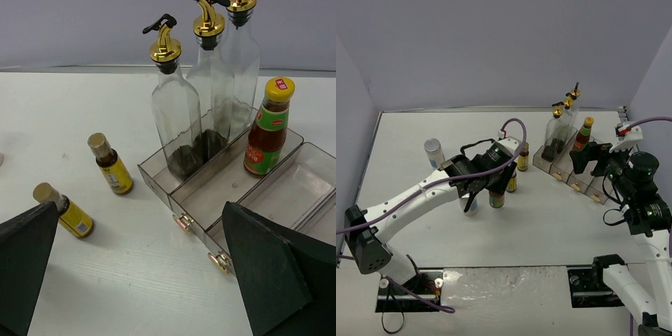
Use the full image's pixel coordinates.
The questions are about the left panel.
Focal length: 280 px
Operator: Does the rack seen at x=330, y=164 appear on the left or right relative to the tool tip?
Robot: Right.
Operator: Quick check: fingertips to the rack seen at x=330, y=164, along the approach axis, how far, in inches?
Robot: Around 7.8 inches.
